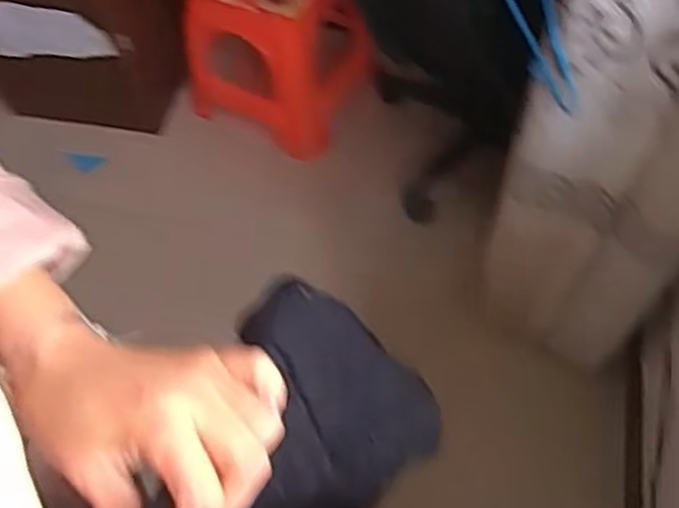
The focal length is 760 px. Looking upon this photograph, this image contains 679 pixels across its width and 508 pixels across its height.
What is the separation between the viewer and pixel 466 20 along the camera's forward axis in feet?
3.755

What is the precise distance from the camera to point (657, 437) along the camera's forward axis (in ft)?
3.620

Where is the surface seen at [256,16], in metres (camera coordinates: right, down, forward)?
(-0.149, -0.442, 1.457)

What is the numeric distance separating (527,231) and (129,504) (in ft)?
2.870

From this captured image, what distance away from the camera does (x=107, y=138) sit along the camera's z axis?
1.713 m

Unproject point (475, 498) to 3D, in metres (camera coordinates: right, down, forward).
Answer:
(0.251, 0.452, 1.375)

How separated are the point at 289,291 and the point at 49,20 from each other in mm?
1264

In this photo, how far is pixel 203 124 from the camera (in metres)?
1.734

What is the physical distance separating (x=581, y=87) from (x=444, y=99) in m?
0.796

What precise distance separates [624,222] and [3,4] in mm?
1161

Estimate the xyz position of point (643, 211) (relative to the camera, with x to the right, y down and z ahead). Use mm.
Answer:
(380, -53, 915)

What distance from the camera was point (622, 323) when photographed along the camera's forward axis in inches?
47.50

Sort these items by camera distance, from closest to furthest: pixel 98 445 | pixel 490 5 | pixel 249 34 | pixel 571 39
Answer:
pixel 98 445 < pixel 571 39 < pixel 490 5 < pixel 249 34

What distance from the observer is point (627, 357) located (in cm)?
120.0

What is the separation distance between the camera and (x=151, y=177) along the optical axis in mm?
1726

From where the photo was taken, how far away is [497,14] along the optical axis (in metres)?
1.114

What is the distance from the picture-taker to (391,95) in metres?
1.663

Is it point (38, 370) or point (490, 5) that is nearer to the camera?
point (38, 370)

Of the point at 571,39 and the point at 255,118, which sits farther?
the point at 255,118

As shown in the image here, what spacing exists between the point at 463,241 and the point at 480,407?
14.54 inches

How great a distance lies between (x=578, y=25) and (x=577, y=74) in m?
0.060

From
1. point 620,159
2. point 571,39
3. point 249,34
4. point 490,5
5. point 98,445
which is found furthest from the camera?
point 249,34

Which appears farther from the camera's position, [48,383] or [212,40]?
[212,40]
